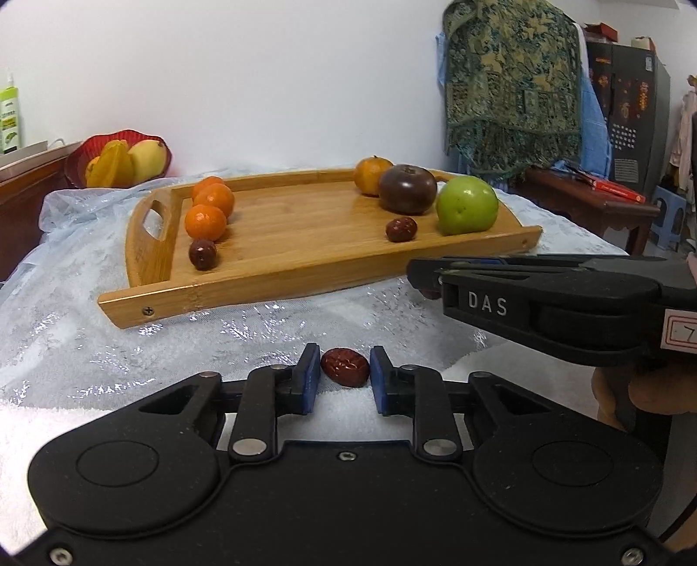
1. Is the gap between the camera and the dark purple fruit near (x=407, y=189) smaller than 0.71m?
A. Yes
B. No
A.
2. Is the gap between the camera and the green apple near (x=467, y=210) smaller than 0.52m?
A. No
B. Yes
B.
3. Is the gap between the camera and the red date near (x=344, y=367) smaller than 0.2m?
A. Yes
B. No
A.
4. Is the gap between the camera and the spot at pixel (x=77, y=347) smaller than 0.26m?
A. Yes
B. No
A.
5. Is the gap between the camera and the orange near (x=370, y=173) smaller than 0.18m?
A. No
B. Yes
A.
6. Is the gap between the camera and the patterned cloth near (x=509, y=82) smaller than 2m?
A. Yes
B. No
A.
